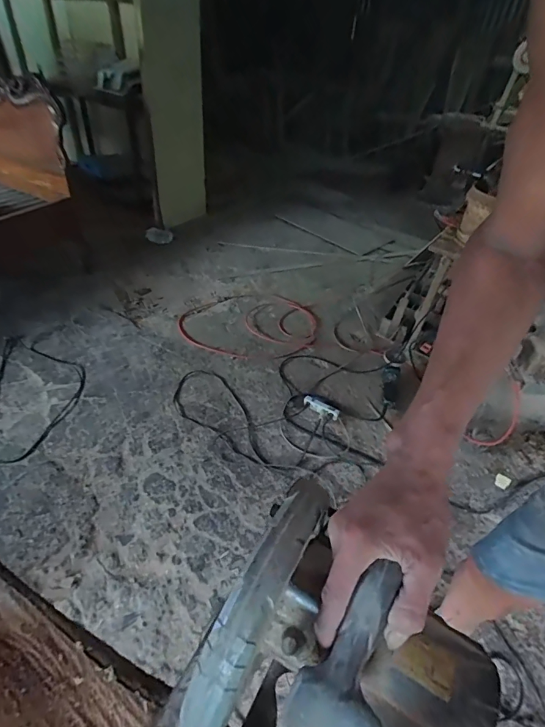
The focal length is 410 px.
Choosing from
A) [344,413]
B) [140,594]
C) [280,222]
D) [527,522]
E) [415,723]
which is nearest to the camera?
[415,723]

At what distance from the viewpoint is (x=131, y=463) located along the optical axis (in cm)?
134.9

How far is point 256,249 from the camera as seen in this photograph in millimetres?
2380

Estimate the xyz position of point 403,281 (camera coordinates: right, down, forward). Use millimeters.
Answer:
(705, -442, 2212)

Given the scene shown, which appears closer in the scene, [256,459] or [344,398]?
[256,459]

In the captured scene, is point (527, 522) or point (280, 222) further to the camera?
point (280, 222)

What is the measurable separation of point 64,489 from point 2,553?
0.222 m

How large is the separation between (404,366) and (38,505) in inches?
55.27

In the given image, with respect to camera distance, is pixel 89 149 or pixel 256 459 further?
pixel 89 149

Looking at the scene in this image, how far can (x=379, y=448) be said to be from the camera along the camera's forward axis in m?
1.460

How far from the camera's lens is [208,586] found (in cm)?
110.5

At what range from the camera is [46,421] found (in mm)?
1427

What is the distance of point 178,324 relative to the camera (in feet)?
6.051

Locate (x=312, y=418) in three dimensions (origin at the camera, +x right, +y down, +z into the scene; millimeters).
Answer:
(150, 204, 1536)

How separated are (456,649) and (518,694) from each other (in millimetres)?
928

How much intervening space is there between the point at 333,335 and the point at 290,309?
0.819ft

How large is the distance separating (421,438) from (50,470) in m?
1.288

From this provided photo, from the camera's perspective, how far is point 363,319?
78.91 inches

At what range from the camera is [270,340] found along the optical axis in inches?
71.53

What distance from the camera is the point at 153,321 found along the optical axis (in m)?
1.841

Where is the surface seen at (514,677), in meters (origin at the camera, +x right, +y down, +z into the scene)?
(0.590, 0.764, 1.001)

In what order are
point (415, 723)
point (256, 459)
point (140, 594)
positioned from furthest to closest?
point (256, 459), point (140, 594), point (415, 723)

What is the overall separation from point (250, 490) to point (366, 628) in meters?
1.021
